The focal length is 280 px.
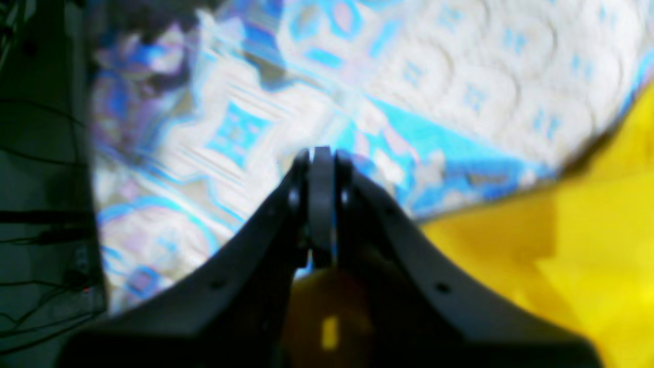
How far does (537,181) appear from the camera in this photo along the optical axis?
0.103 meters

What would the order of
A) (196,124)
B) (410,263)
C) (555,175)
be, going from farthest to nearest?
(196,124), (555,175), (410,263)

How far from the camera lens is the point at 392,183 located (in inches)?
4.55

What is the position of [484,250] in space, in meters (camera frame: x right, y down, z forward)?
(0.060, 0.025, 0.107)

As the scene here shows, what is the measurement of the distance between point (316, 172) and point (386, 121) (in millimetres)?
43

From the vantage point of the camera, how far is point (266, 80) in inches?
5.17

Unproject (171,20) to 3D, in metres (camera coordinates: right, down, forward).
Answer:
(-0.082, -0.086, 0.146)

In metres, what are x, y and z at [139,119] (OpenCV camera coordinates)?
(-0.099, -0.034, 0.146)

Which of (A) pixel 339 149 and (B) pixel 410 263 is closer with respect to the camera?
(B) pixel 410 263

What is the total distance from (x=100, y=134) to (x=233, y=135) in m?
0.081

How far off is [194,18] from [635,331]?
225 mm

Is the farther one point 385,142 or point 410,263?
point 385,142

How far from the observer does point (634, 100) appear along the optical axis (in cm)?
9.8

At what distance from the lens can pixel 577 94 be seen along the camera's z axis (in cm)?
10.2

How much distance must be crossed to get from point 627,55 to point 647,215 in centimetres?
5.8

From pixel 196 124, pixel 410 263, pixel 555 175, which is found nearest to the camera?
pixel 410 263

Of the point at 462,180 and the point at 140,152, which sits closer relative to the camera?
the point at 462,180

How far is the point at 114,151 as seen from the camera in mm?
149

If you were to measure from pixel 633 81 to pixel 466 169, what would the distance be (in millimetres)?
65

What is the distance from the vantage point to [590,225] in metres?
0.099

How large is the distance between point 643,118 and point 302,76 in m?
0.130

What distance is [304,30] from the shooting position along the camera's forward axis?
0.425 feet

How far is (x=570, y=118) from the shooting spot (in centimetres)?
10.2
